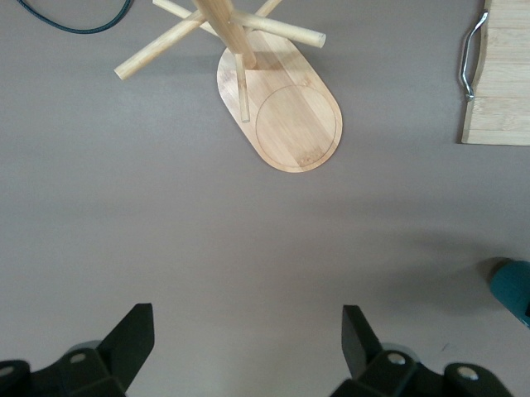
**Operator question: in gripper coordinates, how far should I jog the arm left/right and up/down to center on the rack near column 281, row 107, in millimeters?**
31 to the right, 174 up

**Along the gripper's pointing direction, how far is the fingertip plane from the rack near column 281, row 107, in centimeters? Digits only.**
32.6

